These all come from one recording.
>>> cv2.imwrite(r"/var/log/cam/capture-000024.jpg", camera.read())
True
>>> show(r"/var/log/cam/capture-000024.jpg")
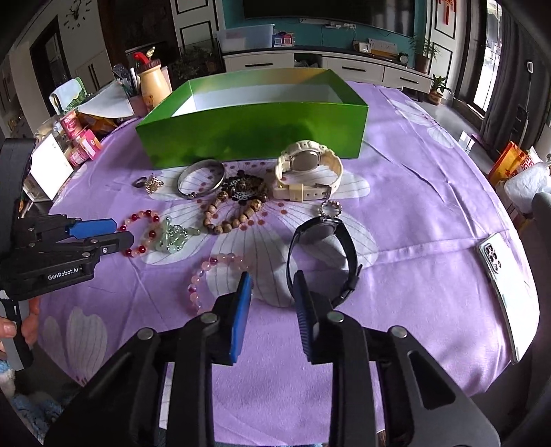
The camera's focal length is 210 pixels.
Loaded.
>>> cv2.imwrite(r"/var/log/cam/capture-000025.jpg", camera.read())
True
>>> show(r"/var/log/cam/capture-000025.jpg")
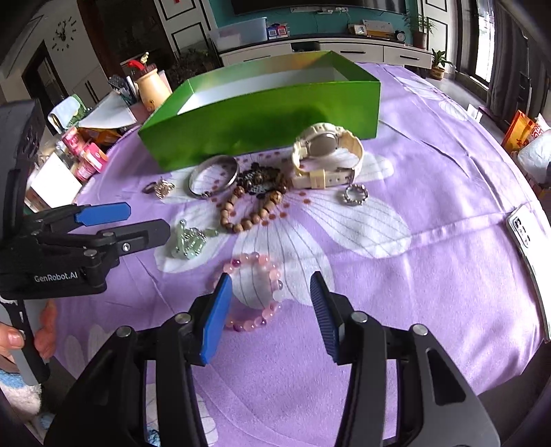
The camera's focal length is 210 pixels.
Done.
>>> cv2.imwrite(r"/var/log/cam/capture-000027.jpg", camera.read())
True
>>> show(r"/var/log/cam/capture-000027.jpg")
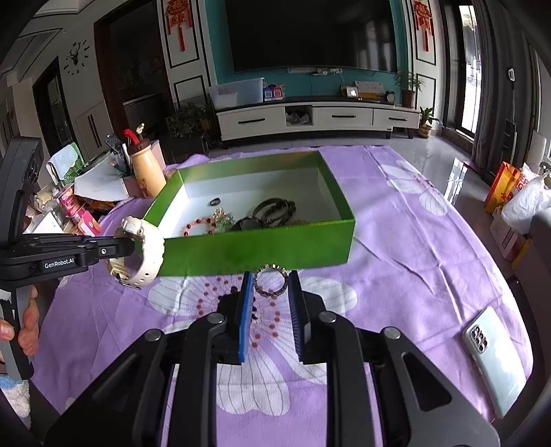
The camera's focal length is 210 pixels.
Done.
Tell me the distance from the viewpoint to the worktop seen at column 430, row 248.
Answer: Close to 9.9 inches.
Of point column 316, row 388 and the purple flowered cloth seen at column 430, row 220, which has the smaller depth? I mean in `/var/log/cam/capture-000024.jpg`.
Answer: Point column 316, row 388 is closest.
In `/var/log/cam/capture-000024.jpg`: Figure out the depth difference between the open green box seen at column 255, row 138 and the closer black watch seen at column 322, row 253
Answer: 2.1 inches more distance.
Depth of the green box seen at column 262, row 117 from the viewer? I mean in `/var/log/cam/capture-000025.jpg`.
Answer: Somewhere near 7.8 inches.
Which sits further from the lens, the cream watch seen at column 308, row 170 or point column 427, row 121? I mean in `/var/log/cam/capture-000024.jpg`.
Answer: Point column 427, row 121.
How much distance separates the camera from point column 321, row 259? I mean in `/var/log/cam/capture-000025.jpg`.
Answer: 5.9 inches, roughly.
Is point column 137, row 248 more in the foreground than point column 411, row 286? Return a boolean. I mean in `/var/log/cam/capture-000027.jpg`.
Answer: True
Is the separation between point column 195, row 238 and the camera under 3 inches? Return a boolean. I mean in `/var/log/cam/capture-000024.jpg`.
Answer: False
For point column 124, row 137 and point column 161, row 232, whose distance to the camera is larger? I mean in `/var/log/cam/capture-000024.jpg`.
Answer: My answer is point column 124, row 137.
